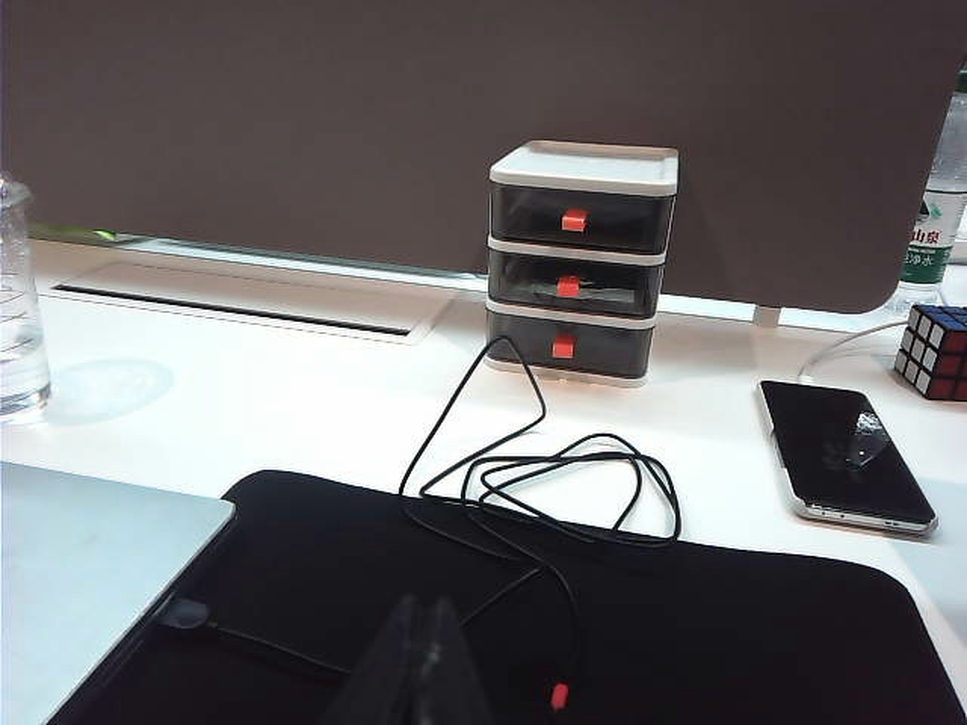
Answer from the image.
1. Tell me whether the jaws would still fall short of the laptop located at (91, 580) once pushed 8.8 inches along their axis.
No.
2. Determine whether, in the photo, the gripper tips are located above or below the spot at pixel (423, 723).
The gripper tips appear above the spot at pixel (423, 723) in the photo.
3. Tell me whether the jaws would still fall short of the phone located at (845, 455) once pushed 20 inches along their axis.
No.
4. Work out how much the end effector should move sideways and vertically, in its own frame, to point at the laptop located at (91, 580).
Move 168 millimetres to the left and 156 millimetres down.
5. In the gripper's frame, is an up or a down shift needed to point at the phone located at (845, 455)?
To aim directly at the phone located at (845, 455), the end effector must shift, in its own frame, down.
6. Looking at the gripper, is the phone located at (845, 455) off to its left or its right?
Right.
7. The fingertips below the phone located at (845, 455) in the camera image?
Yes.
